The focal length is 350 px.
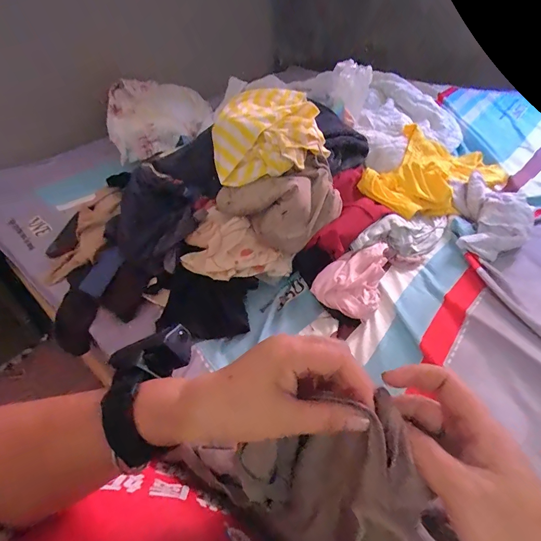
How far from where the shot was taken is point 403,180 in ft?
2.15

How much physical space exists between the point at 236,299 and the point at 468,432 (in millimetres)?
426

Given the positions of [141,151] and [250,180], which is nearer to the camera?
[250,180]

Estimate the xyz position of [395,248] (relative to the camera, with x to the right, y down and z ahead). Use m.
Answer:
(0.216, -0.038, 0.612)

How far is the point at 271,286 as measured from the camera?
1.930 ft

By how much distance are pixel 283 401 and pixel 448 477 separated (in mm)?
98

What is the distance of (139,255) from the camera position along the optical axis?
0.61m

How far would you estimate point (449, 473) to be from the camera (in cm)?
19.1

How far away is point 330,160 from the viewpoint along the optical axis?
2.244ft

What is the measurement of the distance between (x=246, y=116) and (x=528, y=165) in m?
0.64

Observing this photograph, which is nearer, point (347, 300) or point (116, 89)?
point (347, 300)

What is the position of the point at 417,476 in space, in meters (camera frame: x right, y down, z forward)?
(0.082, 0.115, 0.197)

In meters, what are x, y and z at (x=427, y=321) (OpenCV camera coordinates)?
(0.231, 0.075, 0.519)

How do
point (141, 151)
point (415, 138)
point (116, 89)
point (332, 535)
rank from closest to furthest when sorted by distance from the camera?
point (332, 535) → point (415, 138) → point (141, 151) → point (116, 89)

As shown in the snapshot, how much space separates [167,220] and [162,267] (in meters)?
0.09

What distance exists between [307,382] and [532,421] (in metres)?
0.33

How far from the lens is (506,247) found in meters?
0.58

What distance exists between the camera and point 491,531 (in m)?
0.18

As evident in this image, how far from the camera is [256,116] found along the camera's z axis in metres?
0.58

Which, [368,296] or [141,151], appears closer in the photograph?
[368,296]

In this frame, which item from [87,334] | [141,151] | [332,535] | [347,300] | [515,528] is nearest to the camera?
[515,528]

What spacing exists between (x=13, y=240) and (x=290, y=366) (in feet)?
2.69

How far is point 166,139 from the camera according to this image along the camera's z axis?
97.1cm
